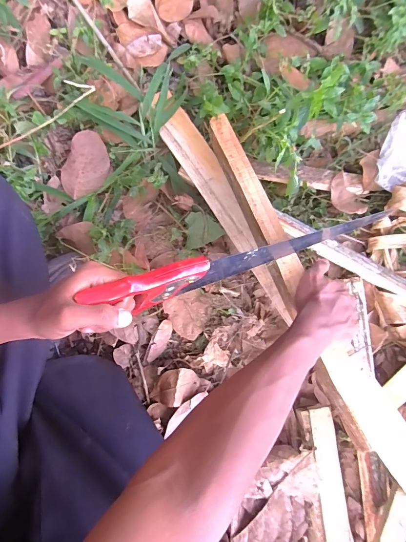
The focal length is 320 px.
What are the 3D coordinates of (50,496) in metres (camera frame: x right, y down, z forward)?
(-0.157, 0.231, 0.325)

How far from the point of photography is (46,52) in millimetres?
535

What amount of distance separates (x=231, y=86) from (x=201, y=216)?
216mm

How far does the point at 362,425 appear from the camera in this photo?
39.8cm

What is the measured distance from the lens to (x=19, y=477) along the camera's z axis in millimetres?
361

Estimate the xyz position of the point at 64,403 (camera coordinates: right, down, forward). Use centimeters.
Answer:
(-18.1, 17.3, 41.4)

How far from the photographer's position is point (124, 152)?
1.809 ft

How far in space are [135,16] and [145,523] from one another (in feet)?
2.44

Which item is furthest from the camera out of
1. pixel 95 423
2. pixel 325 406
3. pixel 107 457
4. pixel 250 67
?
pixel 250 67

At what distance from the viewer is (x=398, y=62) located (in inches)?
24.65

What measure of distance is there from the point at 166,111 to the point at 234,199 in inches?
7.90

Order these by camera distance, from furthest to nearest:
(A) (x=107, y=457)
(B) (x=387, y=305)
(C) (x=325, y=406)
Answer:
(B) (x=387, y=305) > (C) (x=325, y=406) > (A) (x=107, y=457)

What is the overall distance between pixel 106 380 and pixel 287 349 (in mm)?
265

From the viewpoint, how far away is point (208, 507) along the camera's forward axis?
21.0 centimetres

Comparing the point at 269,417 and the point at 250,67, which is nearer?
the point at 269,417

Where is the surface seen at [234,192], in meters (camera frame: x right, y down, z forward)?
(0.050, -0.125, 0.503)

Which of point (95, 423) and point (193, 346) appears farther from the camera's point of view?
point (193, 346)

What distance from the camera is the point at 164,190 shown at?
53.5cm

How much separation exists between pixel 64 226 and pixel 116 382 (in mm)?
268

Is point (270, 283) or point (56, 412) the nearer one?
point (56, 412)

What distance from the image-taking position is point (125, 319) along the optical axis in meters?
0.30

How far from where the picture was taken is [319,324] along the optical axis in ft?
1.21

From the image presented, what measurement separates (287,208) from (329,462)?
0.40m
